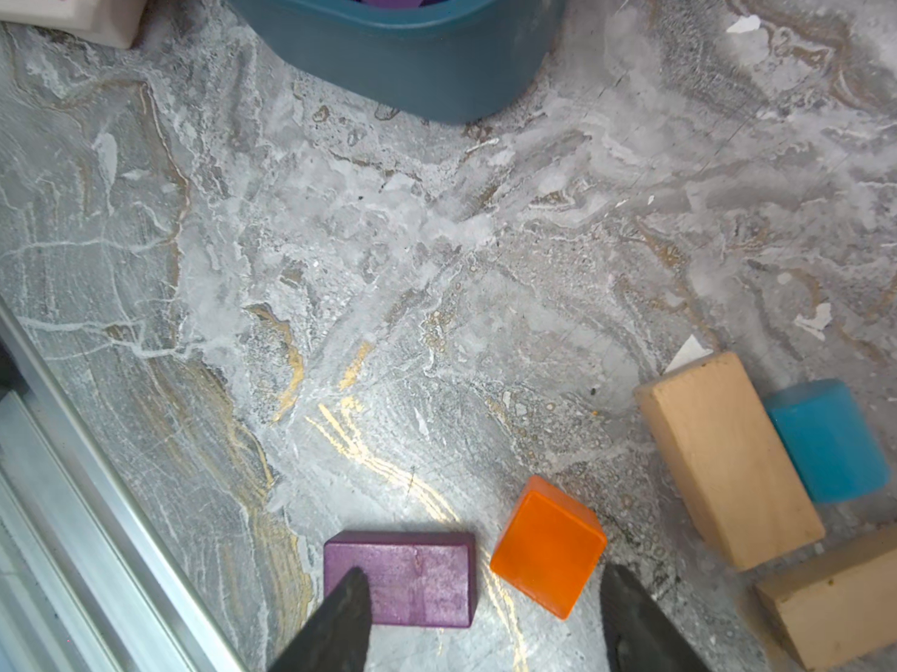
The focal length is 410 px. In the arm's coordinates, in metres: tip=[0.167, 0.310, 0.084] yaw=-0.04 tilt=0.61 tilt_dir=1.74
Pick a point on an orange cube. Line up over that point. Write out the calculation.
Orange cube: pixel (545, 544)
Where the gripper would land: (511, 537)
Gap right in the picture ≈ 0.011 m
Gap up in the picture ≈ -0.002 m
Picture right, in the arm's axes = (cos(yaw), sin(yaw)) = (cos(-0.04), sin(-0.04)) = (0.999, -0.040)
Picture up, in the arm's axes = (-sin(yaw), cos(yaw)) = (0.040, 0.999)
Move = gap right × picture right + gap up × picture up = 0.011 × (0.999, -0.040) + (-0.002) × (0.040, 0.999) = (0.011, -0.002) m
Target = tip + move = (0.167, 0.310) + (0.011, -0.002) = (0.178, 0.308) m
Length of the move = √(0.011² + (-0.002)²) = 0.011 m
Lined up already (within 0.02 m)? 0.011 < 0.02, so yes
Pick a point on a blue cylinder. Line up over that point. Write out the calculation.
Blue cylinder: pixel (828, 441)
Where the gripper would land: (511, 537)
Gap right in the picture ≈ 0.100 m
Gap up in the picture ≈ 0.031 m
Picture right, in the arm's axes = (cos(yaw), sin(yaw)) = (cos(-0.04), sin(-0.04)) = (0.999, -0.040)
Picture up, in the arm's axes = (-sin(yaw), cos(yaw)) = (0.040, 0.999)
Move = gap right × picture right + gap up × picture up = 0.100 × (0.999, -0.040) + 0.031 × (0.040, 0.999) = (0.101, 0.027) m
Target = tip + move = (0.167, 0.310) + (0.101, 0.027) = (0.268, 0.337) m
Length of the move = √(0.101² + 0.027²) = 0.105 m
Lined up already (within 0.02 m)? 0.105 ≥ 0.02, so no
